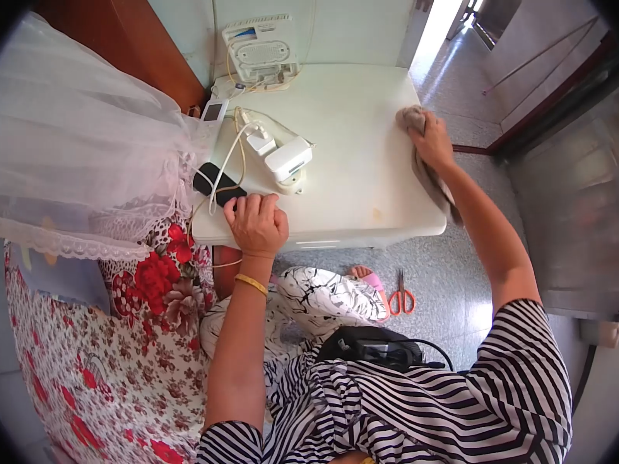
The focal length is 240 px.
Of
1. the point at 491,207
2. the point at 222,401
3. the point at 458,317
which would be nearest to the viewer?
the point at 222,401

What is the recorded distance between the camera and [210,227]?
45.5 cm

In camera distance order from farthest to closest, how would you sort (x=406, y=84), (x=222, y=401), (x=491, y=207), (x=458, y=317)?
1. (x=458, y=317)
2. (x=406, y=84)
3. (x=491, y=207)
4. (x=222, y=401)

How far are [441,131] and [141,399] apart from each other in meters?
0.87

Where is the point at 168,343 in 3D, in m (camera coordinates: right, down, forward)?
(-0.279, 0.218, 0.367)

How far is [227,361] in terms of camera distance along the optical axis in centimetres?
23.9

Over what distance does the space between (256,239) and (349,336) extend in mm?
235

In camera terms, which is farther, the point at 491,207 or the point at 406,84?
the point at 406,84

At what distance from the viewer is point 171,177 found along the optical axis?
1.168 ft

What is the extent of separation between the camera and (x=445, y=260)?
33.16 inches

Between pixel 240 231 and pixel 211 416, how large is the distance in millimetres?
265

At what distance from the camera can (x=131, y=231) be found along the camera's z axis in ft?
1.30

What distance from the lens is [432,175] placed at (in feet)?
1.24

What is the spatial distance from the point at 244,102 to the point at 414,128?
1.132 ft

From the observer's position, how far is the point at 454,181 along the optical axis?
0.32 m

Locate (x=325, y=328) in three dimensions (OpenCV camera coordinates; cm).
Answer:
(3.5, 21.2, 49.1)

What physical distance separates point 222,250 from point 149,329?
11.27 inches

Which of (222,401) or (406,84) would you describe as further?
(406,84)

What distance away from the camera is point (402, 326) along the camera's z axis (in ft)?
2.62

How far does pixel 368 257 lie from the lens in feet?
2.80

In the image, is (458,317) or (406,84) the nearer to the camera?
(406,84)

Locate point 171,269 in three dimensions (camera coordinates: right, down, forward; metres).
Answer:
(-0.260, 0.069, 0.388)

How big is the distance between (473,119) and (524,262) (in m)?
1.10
